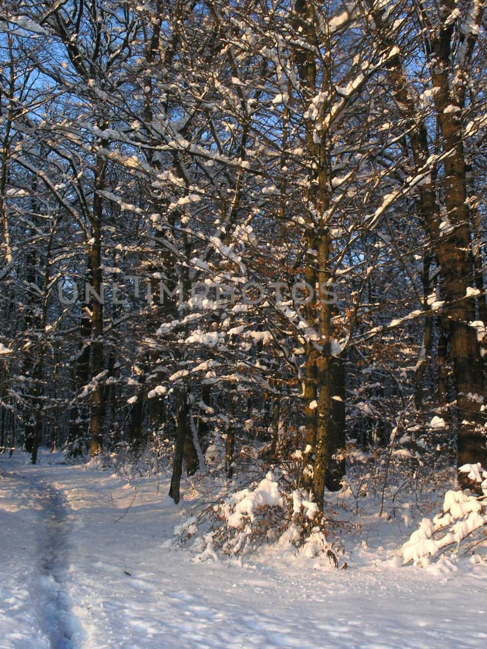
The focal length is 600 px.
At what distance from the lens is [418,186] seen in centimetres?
750

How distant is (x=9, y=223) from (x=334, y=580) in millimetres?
19241

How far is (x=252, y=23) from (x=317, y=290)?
3161 millimetres

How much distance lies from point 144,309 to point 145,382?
4.02 m

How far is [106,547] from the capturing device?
7371mm

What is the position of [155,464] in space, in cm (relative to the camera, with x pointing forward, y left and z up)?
(1465, 214, -337)

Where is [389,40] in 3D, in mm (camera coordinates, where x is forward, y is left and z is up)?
(6635, -1617, 3161)

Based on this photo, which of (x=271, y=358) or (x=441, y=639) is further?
(x=271, y=358)

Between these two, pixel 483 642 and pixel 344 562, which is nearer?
pixel 483 642

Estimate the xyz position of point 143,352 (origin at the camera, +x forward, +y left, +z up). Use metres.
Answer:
(11.68, 1.96, -0.54)

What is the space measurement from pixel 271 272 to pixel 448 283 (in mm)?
2837

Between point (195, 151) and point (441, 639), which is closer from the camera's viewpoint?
point (441, 639)

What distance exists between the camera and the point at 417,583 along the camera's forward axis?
5.83m

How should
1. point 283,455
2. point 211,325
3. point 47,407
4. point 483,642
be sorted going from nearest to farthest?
point 483,642 → point 283,455 → point 211,325 → point 47,407

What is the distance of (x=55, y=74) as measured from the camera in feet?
39.1

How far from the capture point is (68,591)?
5359 mm

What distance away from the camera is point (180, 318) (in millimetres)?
10907

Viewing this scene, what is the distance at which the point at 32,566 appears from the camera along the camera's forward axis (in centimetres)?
612

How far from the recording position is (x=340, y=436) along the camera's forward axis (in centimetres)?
1094

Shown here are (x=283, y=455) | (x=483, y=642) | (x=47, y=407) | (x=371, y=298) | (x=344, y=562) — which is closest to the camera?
(x=483, y=642)

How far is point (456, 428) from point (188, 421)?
15.2 feet

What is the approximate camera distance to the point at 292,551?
6.77m

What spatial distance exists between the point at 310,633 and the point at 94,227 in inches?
581
